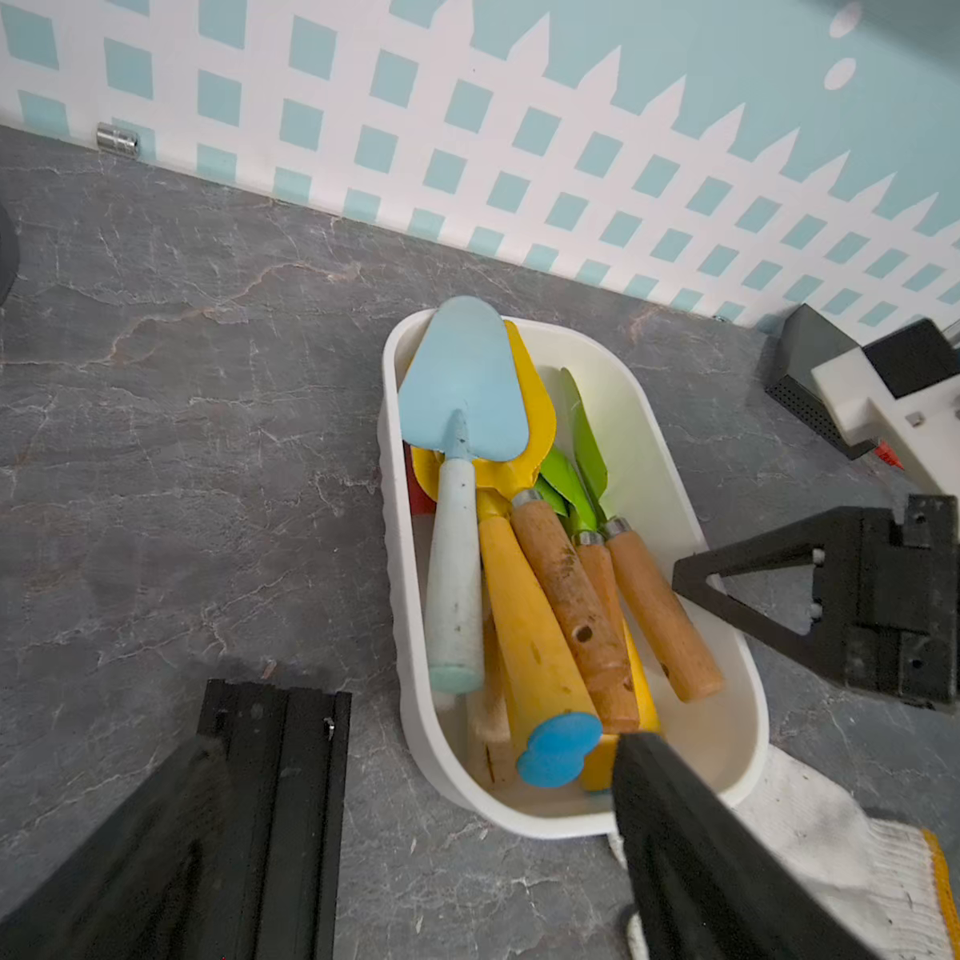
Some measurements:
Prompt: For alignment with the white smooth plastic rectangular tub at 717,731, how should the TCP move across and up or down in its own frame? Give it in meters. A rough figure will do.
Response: Right 0.14 m and down 0.12 m

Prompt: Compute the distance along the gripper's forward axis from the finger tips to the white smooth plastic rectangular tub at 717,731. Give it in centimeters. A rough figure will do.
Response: 10 cm

